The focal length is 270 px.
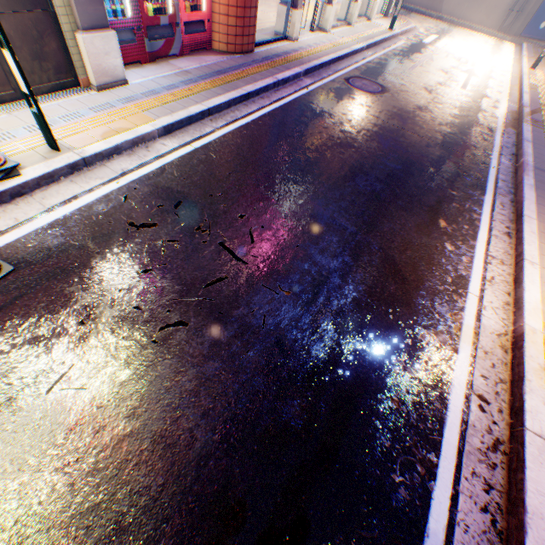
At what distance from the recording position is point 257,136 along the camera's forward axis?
5.62 meters

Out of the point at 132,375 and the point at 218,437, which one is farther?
the point at 132,375

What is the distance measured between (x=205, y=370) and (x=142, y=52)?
724 centimetres

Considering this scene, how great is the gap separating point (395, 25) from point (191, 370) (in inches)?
834

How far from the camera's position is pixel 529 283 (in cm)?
387

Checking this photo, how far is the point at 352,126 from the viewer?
6672mm

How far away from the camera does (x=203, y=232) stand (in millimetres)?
3756

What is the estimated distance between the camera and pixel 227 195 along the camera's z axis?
14.2 feet

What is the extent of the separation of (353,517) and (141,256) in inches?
131

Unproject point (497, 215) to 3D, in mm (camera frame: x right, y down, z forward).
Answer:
(4320, -1102, 5227)

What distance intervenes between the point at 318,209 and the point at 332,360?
2.53m

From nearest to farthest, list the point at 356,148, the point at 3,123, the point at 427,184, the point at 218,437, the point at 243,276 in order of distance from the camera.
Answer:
1. the point at 218,437
2. the point at 243,276
3. the point at 3,123
4. the point at 427,184
5. the point at 356,148

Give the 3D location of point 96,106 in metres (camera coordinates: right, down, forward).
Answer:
(-3.17, -2.99, 4.92)

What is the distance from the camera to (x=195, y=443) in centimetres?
229

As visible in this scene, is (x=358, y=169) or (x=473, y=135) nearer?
(x=358, y=169)

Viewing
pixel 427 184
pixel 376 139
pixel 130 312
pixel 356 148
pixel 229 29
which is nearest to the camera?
pixel 130 312

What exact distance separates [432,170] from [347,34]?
10.2 meters

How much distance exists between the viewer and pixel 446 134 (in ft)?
24.0

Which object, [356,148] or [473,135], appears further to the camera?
[473,135]

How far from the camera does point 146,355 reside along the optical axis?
2656mm

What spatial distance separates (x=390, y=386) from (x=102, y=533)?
267 centimetres

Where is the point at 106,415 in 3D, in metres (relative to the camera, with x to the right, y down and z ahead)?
(-1.40, 1.21, 2.31)

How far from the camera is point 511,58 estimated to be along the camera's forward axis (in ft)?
53.0
